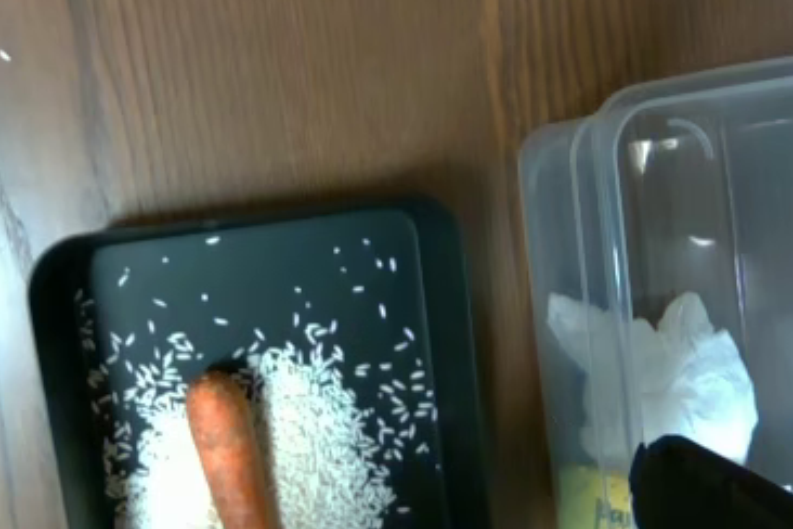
Would the hand remain short of the black tray seen at (263,259) following a 13 centimeters forward move along its axis? Return a boolean. -> true
Please find the distance between the carrot seen at (219,415) and the gripper's fingertips. In cm, please. Number only. -> 23.1
Side offset from my fingertips to the black tray seen at (263,259), in cm? -> 1.9 left
